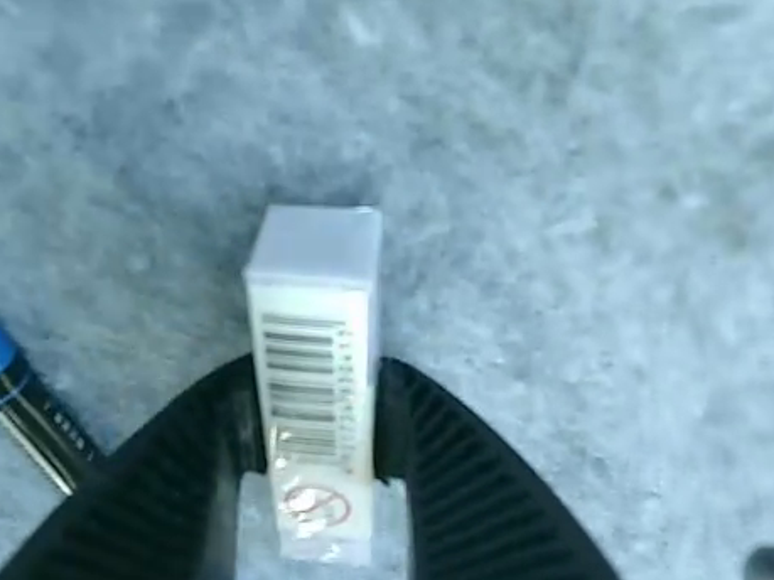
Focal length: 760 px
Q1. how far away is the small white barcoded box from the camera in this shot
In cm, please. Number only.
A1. 9.9

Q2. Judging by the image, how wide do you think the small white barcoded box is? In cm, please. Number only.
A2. 1.7

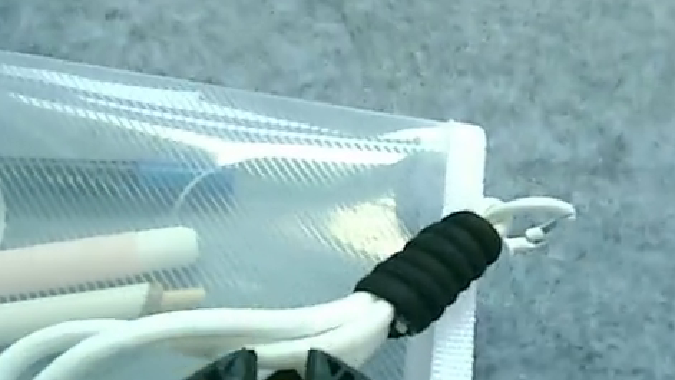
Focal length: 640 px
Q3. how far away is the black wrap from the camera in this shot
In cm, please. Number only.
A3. 14.8

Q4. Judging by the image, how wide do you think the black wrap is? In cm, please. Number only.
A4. 1.7

